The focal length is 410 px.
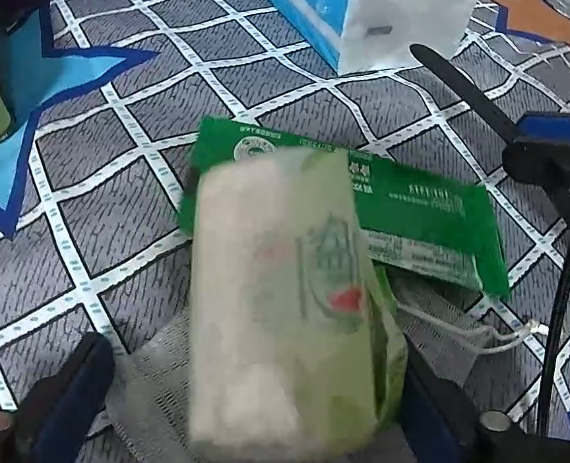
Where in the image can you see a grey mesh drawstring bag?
[173,438]

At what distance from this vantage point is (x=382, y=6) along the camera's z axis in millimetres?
156

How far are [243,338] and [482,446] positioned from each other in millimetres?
57

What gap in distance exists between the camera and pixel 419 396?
0.085 meters

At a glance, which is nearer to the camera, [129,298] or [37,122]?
[129,298]

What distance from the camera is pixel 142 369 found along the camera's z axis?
112 millimetres

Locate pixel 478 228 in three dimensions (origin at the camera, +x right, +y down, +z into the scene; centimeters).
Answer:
(8.0, -0.1, 15.4)

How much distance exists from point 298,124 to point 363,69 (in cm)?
5.7

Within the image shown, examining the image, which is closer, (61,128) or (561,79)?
(61,128)

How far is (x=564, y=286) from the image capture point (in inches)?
4.31

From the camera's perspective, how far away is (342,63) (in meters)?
0.180

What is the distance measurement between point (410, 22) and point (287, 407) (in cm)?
17.7

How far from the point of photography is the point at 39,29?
18.3 centimetres

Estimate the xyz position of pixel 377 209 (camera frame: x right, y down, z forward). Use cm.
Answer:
(3.4, -0.8, 14.7)

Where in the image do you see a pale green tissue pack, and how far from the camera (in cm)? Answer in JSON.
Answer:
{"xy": [285, 300], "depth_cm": 8.8}

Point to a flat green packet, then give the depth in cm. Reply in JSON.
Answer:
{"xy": [423, 221], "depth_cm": 14.9}

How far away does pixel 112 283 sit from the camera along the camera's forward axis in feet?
0.399

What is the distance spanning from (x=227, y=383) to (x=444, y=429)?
4.7 cm

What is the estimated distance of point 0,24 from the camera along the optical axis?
16.0 cm

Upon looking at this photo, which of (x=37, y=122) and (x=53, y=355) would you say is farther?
(x=37, y=122)
